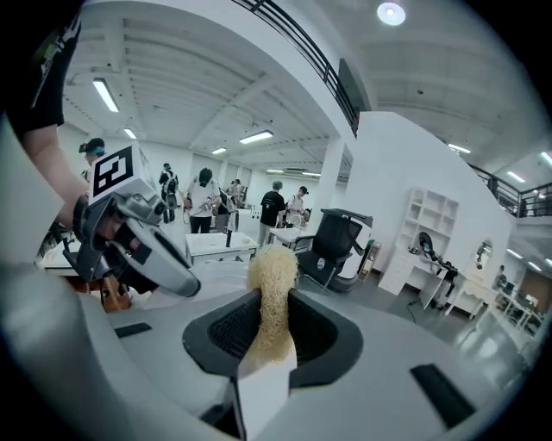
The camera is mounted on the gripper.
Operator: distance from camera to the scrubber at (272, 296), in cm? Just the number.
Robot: 9.1
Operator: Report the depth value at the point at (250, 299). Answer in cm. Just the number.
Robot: 8.1
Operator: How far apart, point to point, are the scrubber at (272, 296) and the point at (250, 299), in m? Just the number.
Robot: 0.019
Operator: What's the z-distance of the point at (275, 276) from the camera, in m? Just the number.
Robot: 0.097
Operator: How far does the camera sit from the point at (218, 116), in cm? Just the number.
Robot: 200.2
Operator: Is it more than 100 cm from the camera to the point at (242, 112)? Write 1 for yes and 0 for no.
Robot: 1
